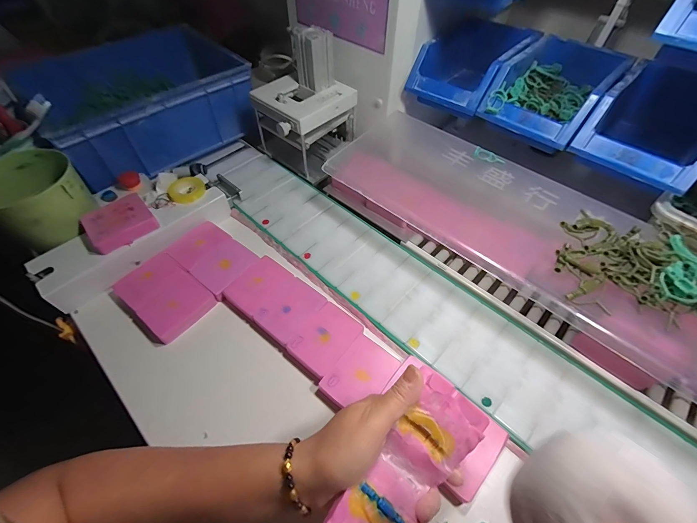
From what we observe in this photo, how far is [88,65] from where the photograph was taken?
58.9 cm

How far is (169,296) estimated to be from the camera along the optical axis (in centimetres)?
42.4

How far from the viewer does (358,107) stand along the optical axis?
58.0cm

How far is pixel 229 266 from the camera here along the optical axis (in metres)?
0.452

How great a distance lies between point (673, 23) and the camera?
0.297m

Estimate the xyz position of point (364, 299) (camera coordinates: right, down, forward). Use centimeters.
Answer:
(2.1, 5.0, 43.2)

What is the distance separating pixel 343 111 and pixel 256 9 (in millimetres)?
873

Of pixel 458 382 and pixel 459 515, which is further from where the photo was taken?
pixel 458 382

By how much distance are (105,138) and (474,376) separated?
0.610 metres

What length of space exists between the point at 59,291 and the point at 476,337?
0.510 m

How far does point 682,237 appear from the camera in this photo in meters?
0.349

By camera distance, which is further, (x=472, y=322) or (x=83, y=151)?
(x=83, y=151)

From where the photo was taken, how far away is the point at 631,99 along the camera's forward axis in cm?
45.9

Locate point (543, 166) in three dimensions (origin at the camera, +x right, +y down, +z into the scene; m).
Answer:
(0.374, -0.183, 0.639)

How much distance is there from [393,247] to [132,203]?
0.369 m

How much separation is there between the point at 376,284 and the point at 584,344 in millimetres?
256

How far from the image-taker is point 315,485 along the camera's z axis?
235 millimetres

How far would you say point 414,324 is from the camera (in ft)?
1.332

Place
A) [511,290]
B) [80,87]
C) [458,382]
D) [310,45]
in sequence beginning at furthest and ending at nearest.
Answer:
[80,87], [310,45], [511,290], [458,382]

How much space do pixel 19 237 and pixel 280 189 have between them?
36.2cm

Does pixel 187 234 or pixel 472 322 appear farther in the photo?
pixel 187 234

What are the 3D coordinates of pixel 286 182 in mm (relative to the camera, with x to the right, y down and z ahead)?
(-108, -137, 569)

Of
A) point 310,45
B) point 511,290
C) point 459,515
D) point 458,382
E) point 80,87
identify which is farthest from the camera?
point 80,87
